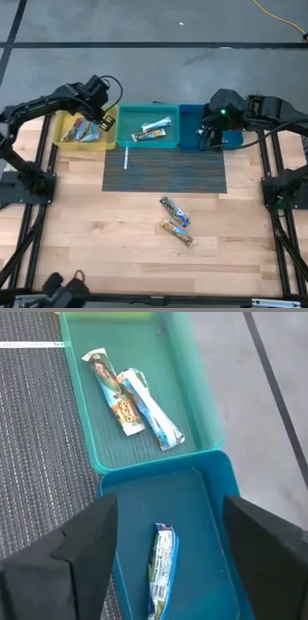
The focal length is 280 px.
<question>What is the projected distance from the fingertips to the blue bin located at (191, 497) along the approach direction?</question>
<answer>~281 mm</answer>
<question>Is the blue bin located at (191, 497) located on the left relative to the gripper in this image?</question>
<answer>no</answer>
